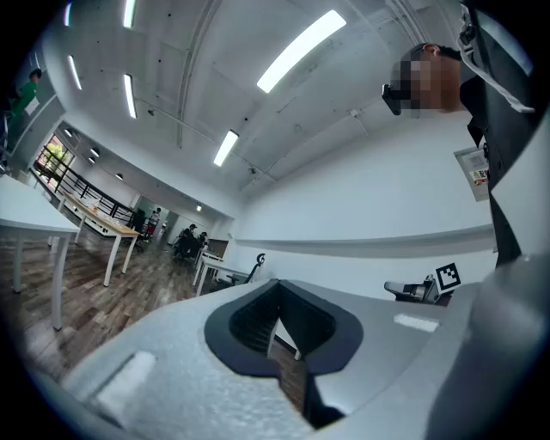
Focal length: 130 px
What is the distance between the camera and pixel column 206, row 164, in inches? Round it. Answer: 148 in
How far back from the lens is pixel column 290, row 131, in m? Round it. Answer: 2.16 m
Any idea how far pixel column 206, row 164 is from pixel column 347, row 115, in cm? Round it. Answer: 404 cm
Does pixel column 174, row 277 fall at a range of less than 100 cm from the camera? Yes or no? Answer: No
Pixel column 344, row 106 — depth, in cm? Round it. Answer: 146 cm
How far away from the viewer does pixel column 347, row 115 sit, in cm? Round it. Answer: 139 cm
